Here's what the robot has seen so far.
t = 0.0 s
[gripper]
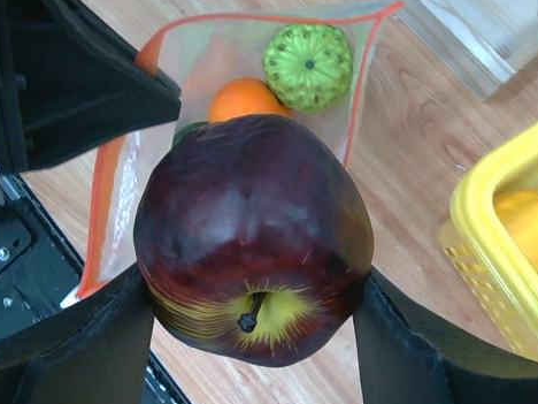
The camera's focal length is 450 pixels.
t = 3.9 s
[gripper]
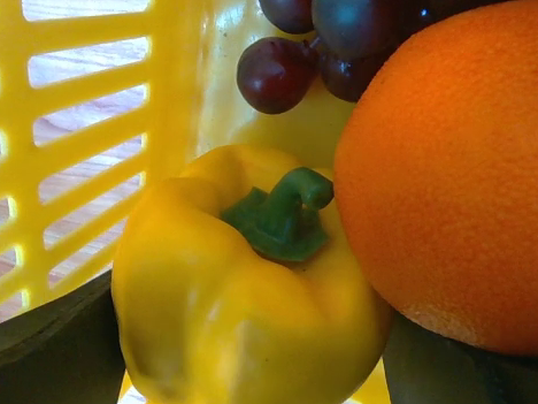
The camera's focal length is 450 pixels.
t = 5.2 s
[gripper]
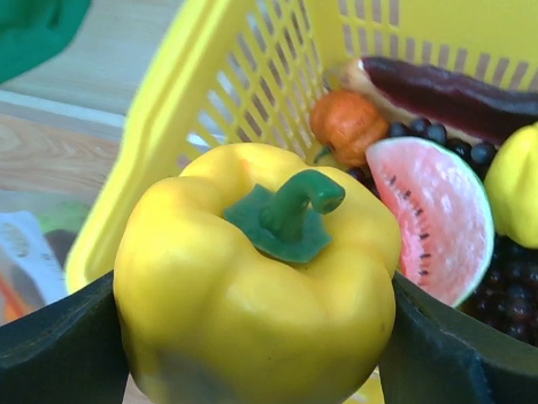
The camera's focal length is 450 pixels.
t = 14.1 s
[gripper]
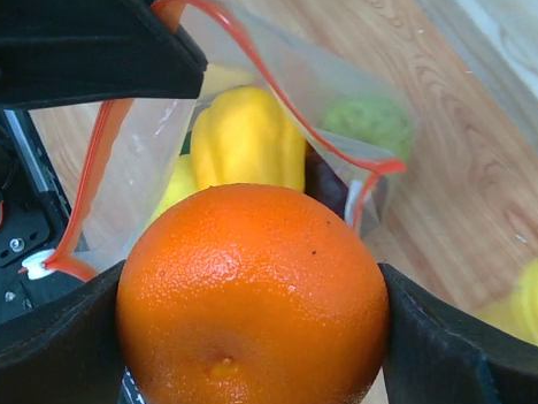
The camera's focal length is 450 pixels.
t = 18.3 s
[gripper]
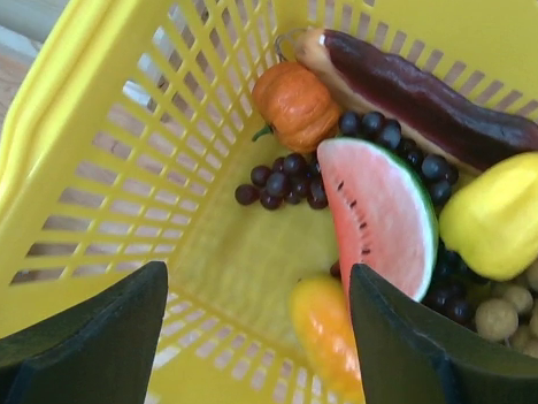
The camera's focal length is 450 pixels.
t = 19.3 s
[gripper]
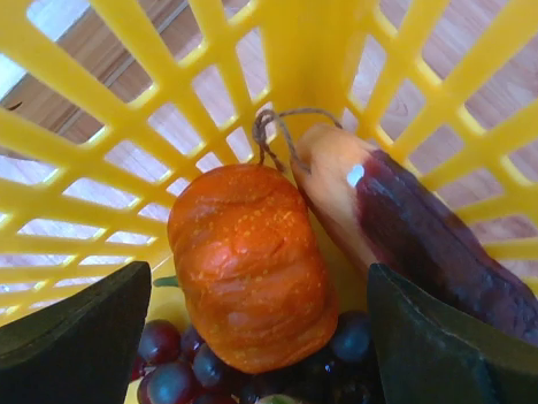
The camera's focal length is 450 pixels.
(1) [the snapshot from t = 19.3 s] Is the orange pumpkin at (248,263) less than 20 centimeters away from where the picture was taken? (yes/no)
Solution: Yes.
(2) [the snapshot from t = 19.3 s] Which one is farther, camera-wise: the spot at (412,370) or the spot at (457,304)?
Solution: spot at (457,304)
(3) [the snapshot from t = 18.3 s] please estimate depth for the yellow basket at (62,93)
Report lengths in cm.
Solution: 20.2
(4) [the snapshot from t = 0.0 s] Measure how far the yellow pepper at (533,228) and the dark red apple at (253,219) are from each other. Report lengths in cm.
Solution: 31.9
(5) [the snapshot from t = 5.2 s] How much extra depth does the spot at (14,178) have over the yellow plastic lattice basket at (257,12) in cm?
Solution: 26.8
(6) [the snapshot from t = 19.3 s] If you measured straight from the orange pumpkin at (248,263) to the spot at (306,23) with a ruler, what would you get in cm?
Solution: 7.2
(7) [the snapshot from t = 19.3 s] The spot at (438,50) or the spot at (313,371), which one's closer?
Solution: spot at (313,371)
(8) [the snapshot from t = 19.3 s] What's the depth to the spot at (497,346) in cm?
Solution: 8.0
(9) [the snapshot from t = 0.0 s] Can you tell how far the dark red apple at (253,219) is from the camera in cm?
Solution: 10.6
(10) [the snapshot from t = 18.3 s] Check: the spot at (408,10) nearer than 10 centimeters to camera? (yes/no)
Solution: No.
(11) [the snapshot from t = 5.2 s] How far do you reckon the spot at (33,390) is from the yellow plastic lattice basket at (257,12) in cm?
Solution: 28.9
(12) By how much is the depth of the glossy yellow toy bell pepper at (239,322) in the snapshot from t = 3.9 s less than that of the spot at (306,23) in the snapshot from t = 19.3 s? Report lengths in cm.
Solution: 3.4
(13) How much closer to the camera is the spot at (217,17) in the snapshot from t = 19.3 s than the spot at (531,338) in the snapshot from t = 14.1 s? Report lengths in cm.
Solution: 6.2
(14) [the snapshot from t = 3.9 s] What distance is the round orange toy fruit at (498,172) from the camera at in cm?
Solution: 6.4
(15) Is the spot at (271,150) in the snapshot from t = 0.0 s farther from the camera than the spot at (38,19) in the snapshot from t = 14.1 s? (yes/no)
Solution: No.
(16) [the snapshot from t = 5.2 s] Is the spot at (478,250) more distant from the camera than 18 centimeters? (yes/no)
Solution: Yes.
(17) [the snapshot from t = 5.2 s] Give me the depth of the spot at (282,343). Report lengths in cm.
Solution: 9.2
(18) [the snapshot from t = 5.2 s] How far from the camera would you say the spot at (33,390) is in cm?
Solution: 7.8
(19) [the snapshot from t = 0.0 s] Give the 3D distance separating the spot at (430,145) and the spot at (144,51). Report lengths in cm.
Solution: 32.3
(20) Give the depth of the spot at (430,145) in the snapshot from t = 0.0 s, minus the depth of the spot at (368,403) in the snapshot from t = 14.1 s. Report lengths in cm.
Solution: 6.4
